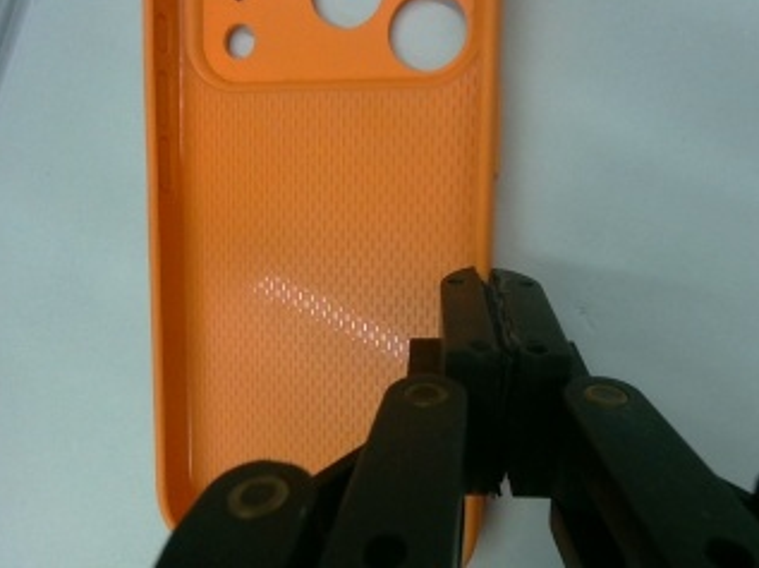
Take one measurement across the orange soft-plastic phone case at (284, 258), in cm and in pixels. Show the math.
Physical size ≈ 6.5 cm
Opposite edges: (152, 258), (489, 258)
Size in the image = 489 - 152 = 337 px
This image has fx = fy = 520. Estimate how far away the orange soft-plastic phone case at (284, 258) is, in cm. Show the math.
Depth = focal length × physical size / size in the image = 520 × 6.5 / 337 = 10.0 cm
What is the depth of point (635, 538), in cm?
4.8
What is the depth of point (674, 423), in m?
0.108
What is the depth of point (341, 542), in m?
0.044
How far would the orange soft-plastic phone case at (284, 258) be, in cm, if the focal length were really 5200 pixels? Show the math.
Depth = focal length × physical size / size in the image = 5200 × 6.5 / 337 = 100.3 cm
